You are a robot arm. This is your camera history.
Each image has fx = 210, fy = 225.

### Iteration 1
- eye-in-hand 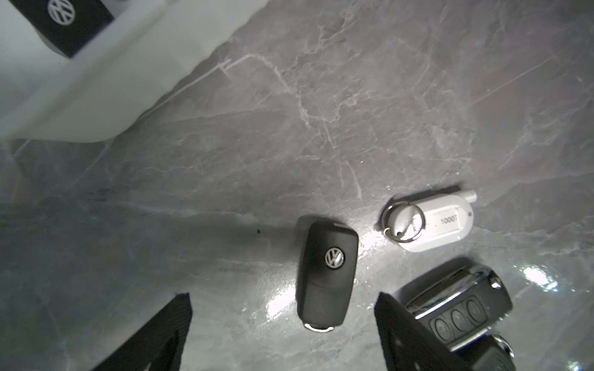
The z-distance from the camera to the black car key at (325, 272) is 13.1 centimetres.

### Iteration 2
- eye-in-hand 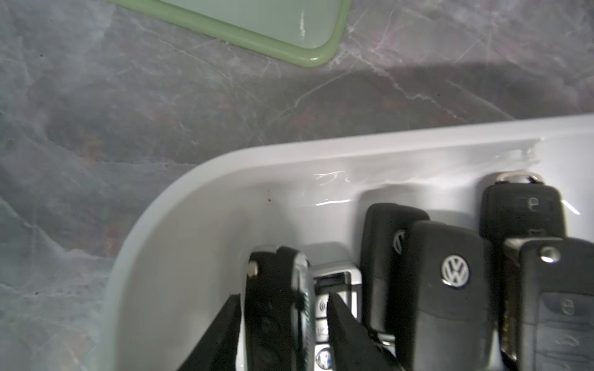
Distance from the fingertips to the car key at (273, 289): 1.3 centimetres.

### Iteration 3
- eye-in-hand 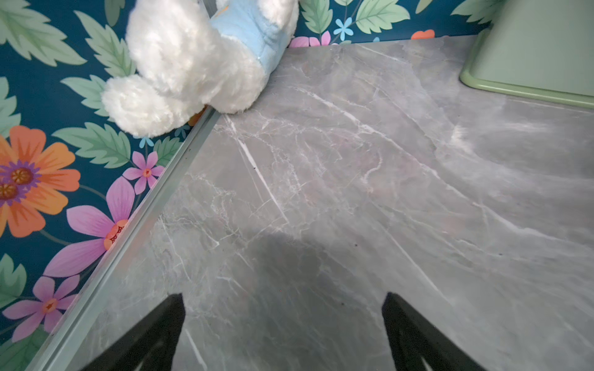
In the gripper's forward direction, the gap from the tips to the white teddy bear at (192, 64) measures 18.2 centimetres.
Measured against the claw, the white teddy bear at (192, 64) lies left.
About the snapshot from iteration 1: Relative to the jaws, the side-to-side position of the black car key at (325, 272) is 2.4 centimetres right.
